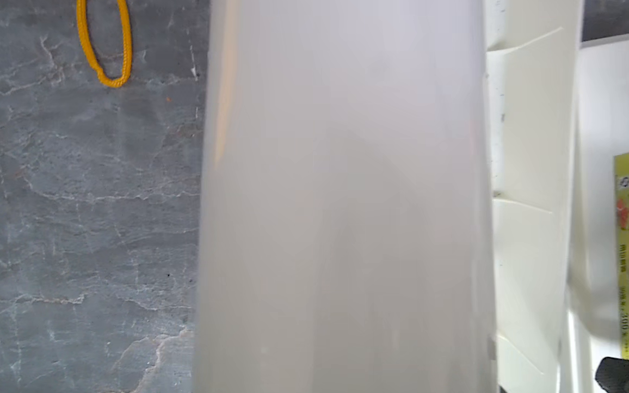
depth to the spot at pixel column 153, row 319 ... 0.226 m
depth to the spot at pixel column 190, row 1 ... 0.207 m
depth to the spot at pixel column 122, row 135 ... 0.213 m
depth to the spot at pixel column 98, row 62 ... 0.205 m
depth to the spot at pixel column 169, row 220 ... 0.220 m
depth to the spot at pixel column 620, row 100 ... 0.195 m
